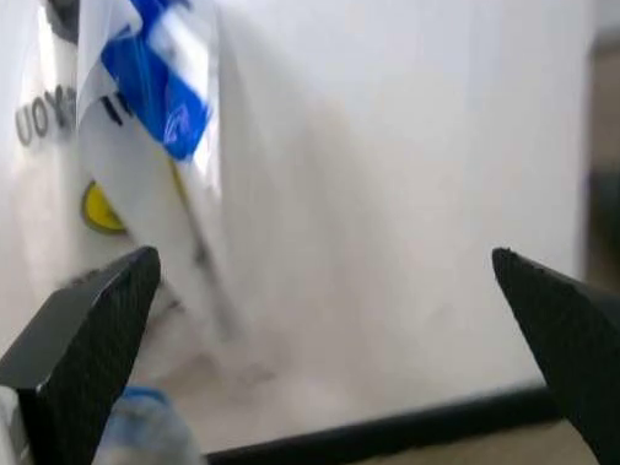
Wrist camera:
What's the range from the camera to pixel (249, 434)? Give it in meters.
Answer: It's 0.566 m away.
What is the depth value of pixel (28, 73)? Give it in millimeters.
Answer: 407 mm, roughly.
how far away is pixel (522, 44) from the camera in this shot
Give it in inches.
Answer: Maybe 17.4 in.
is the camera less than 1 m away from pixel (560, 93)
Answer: yes
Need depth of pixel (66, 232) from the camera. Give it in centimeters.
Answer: Its depth is about 42.1 cm.
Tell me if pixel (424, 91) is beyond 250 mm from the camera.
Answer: yes
